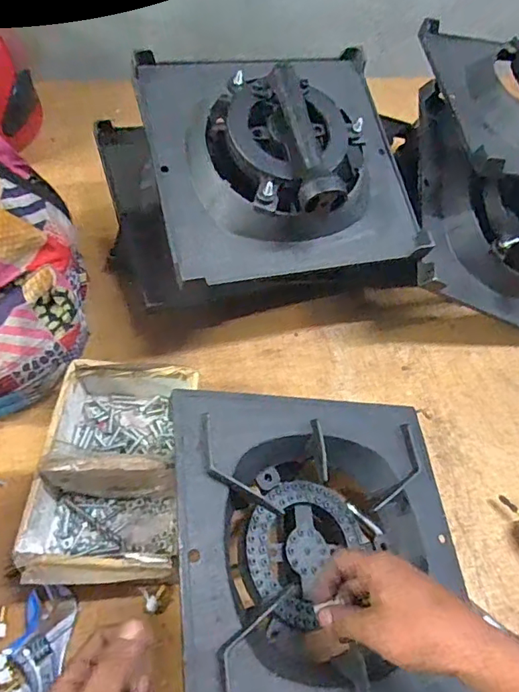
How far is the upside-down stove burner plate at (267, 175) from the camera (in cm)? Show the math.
Edges: (136, 54), (430, 246)
Real span ≈ 39.1 cm
Span in the image = √((430 - 136)² + (246 - 54)²) = 351 px
Focal length ≈ 500 px
Depth = focal length × real span / span in the image = 500 × 39.1 / 351 = 55.7 cm
